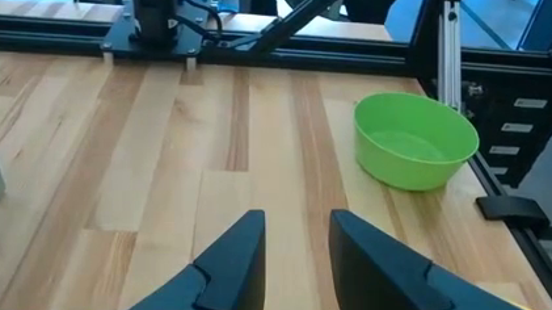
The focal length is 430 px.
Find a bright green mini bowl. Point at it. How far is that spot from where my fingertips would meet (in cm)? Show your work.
Where the fingertips would meet: pixel (300, 232), depth: about 11.0 cm
Bright green mini bowl: pixel (417, 139), depth: about 46.2 cm
Ahead = object depth - fingertip depth = 46.2 - 11.0 = 35.2 cm
Right of the fingertips: about 16.0 cm
Down from the fingertips: about -3.9 cm
Straight-line distance = sqrt(ahead^2 + right^2 + down^2) = sqrt(35.2^2 + 16.0^2 + (-3.9)^2) = 38.9 cm
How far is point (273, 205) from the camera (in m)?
0.375
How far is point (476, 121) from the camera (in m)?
0.629
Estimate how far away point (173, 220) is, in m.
0.353
